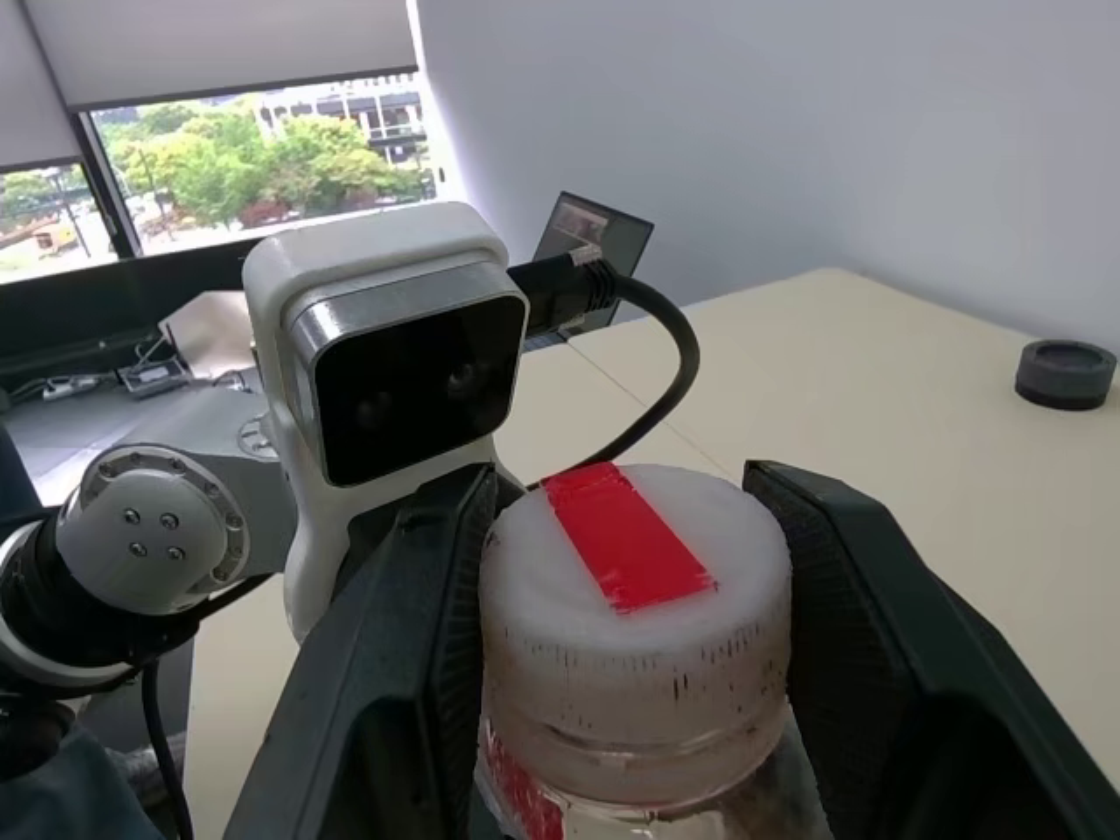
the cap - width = 34 mm
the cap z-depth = 72 mm
